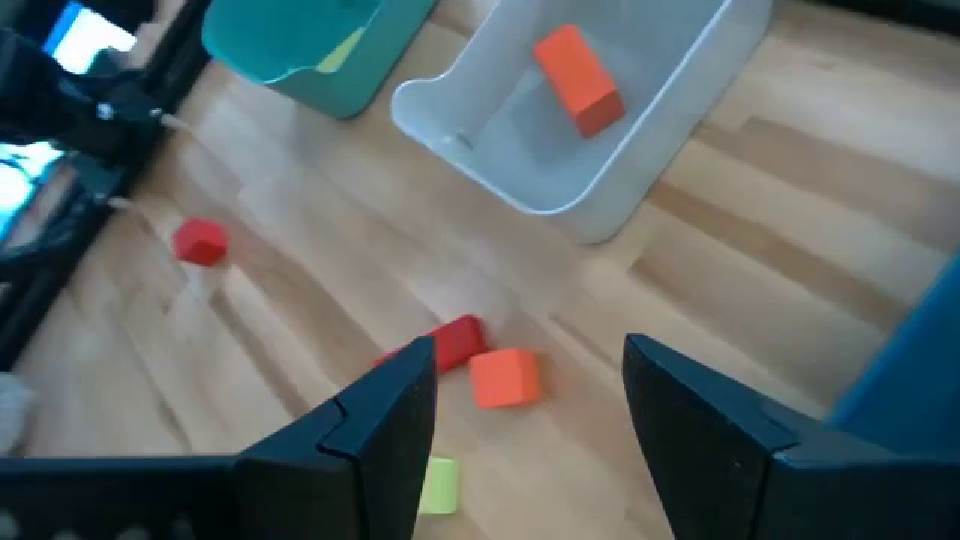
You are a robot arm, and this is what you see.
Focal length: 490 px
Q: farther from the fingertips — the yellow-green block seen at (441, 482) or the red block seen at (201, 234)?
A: the red block
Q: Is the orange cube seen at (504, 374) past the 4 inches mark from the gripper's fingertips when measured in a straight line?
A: yes
